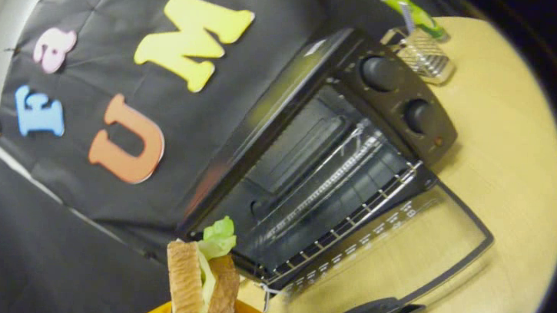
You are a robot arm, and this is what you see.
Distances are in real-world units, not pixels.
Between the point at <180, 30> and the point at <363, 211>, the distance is 74.2 cm.
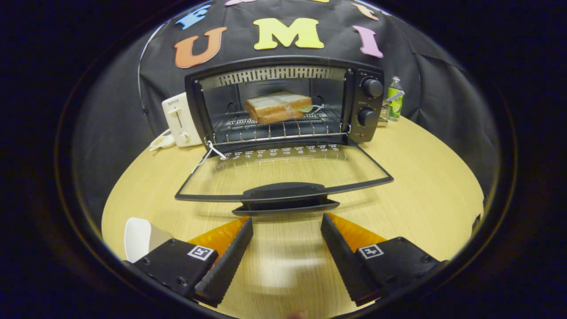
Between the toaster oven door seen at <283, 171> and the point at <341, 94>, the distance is 18.2 cm.
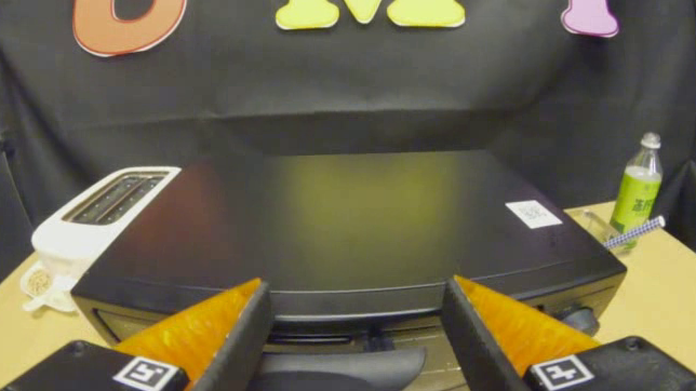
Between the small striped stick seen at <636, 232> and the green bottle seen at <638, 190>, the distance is 11.9 cm.
